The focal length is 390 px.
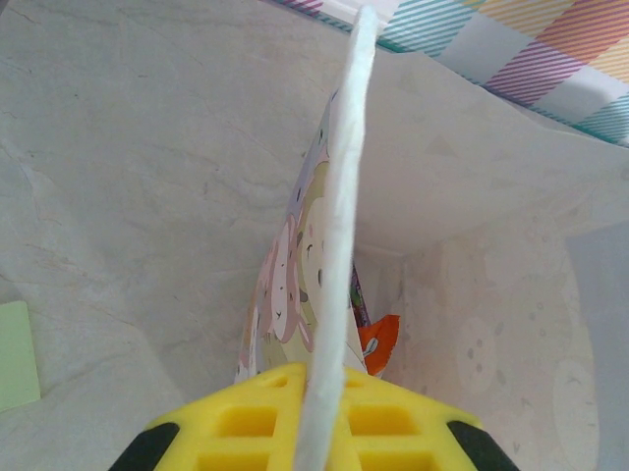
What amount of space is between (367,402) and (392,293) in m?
0.302

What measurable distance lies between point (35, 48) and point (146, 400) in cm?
34.2

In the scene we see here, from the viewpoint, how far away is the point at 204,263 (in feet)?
1.174

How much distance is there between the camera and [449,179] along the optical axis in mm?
216

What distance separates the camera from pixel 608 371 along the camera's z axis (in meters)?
0.176

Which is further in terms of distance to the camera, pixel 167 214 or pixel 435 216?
pixel 167 214

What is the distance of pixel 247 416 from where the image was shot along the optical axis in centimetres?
7.0

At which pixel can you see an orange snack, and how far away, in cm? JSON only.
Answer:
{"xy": [378, 343], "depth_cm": 26.9}

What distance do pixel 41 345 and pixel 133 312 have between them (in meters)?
0.070

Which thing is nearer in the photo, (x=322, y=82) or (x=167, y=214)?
(x=167, y=214)

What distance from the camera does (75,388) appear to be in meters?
0.300

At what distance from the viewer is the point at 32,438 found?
283mm

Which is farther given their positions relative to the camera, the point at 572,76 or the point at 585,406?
the point at 572,76

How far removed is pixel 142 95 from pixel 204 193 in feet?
0.393

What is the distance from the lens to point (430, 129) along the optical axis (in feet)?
0.589

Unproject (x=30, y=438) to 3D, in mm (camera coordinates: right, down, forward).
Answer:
(-206, 149, 283)

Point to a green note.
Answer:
(15, 353)

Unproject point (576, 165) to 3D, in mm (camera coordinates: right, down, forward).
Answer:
(126, -34, 179)

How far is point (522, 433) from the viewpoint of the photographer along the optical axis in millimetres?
206
